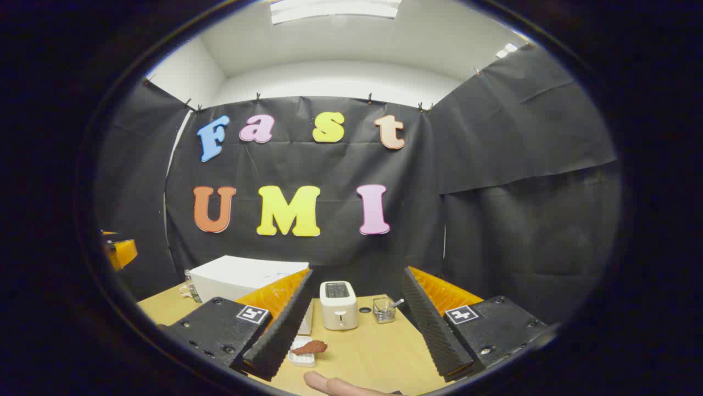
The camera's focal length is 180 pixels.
Operator: So how far away from us is the spot at x=210, y=204 in this picture?
Robot: 0.778 metres
Operator: Distance of the spot at x=434, y=146 from the lens?
Robot: 1.057 metres
Operator: Find the distance between the spot at x=490, y=219 and the camera.
Robot: 0.628 metres
Operator: From the camera, how far is the spot at x=249, y=232?
Robot: 0.848 metres
